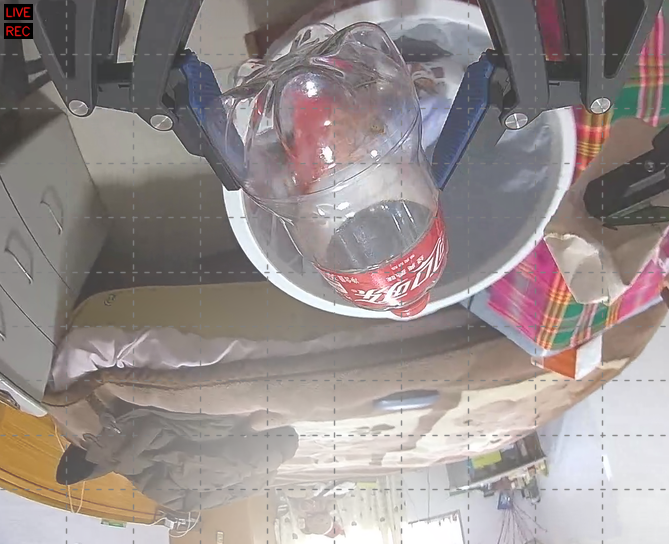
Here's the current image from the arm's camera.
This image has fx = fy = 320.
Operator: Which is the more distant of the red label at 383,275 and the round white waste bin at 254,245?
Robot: the round white waste bin
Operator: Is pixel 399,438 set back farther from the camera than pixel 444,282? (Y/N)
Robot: Y
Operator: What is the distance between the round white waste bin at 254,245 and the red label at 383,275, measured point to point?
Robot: 11.1 centimeters
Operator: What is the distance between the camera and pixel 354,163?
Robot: 8.3 centimeters
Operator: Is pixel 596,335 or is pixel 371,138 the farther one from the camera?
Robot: pixel 596,335
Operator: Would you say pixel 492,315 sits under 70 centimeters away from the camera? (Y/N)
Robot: Y
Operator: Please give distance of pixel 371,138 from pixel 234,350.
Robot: 49.9 centimeters
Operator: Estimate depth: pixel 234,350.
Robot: 51.2 centimeters
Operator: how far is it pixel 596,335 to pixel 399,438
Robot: 72.6 centimeters
